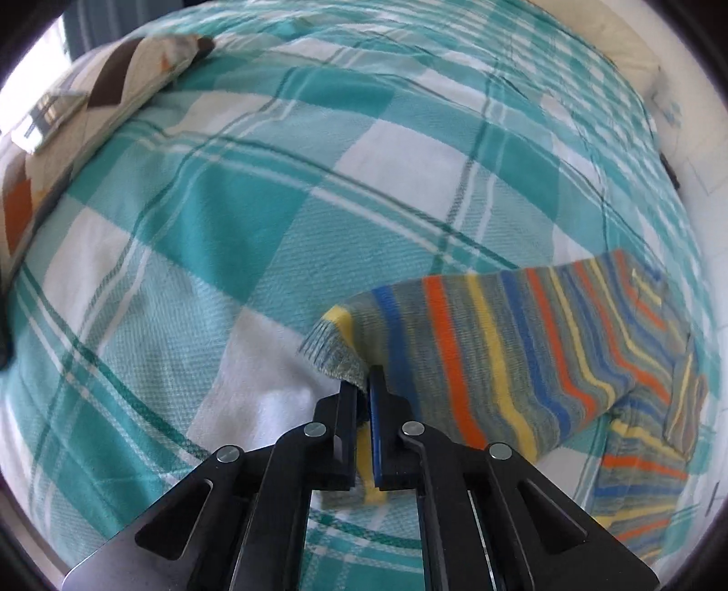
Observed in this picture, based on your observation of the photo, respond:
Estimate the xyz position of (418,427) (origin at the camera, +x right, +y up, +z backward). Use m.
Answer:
(0.018, -0.039, -0.079)

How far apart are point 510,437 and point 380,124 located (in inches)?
8.81

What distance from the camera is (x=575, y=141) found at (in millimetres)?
259

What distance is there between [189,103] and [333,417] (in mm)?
288

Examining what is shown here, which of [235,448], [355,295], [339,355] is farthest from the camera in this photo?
[355,295]

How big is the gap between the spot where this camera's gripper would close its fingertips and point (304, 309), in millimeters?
40

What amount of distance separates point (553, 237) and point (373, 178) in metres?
0.150

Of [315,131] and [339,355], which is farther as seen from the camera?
[315,131]

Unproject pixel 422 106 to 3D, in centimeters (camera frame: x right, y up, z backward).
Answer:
(5.3, 16.9, -19.7)

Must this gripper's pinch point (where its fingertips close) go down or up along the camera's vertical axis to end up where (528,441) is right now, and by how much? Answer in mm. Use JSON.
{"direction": "down", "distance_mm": 39}

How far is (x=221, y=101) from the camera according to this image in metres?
0.183

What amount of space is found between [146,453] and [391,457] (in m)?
0.124

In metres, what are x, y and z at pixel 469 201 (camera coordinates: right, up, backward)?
(0.074, 0.068, -0.172)

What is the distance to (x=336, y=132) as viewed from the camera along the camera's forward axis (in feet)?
0.576

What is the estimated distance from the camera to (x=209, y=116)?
0.570ft

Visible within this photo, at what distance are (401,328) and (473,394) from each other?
0.168 ft

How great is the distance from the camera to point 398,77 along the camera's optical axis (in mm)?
217

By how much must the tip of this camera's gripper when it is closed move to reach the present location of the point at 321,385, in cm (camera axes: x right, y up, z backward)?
(-1.7, -0.3, 0.9)

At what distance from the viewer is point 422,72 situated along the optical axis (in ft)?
0.768

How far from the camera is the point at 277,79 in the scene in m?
0.196

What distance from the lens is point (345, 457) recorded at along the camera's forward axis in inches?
2.87

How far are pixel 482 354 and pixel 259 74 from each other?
0.309 metres

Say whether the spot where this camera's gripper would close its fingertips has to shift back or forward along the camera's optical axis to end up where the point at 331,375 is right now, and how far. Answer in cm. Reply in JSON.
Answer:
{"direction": "back", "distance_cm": 2.1}

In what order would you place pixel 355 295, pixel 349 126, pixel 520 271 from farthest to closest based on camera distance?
1. pixel 349 126
2. pixel 520 271
3. pixel 355 295

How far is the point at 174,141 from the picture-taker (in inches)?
6.20

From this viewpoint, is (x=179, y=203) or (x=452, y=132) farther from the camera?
(x=452, y=132)

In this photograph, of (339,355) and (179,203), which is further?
(179,203)
